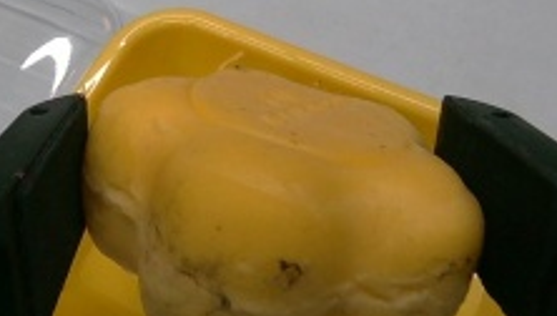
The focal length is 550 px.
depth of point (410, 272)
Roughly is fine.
Depth: 8 cm.

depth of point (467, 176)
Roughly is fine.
Depth: 9 cm.

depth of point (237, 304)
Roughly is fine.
Depth: 7 cm.

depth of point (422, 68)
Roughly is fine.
Depth: 18 cm.

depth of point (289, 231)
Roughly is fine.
Depth: 7 cm.

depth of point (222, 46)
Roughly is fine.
Depth: 14 cm.

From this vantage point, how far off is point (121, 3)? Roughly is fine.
About 19 cm.

